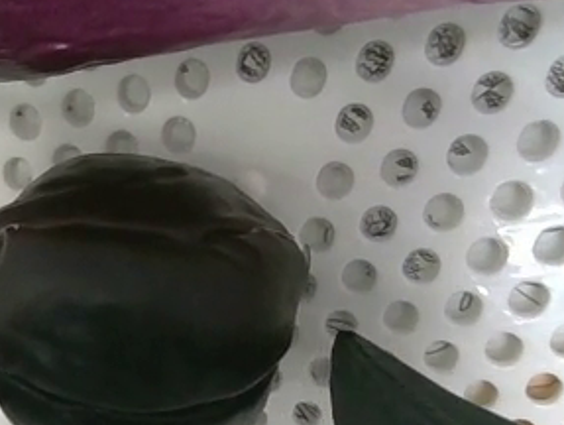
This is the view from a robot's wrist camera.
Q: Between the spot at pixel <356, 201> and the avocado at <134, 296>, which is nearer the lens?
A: the avocado at <134, 296>
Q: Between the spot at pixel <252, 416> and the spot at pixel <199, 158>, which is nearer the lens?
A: the spot at pixel <252, 416>
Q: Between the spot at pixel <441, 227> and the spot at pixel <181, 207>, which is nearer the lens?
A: the spot at pixel <181, 207>
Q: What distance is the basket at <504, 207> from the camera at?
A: 155 millimeters
